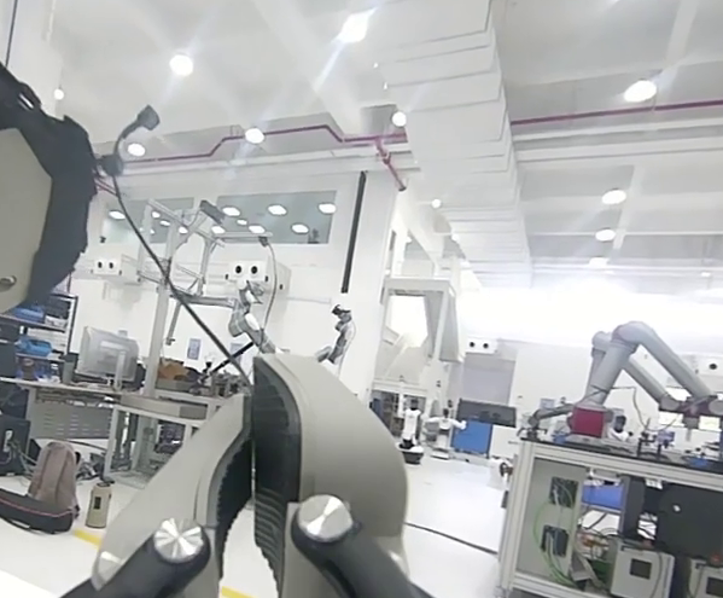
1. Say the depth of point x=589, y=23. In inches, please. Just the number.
194.3
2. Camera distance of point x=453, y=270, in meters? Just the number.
7.487
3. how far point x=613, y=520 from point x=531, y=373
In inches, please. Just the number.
135.0
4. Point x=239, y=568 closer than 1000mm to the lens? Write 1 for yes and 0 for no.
0
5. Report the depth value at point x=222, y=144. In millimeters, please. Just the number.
6989
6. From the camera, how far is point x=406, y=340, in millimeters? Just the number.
6713
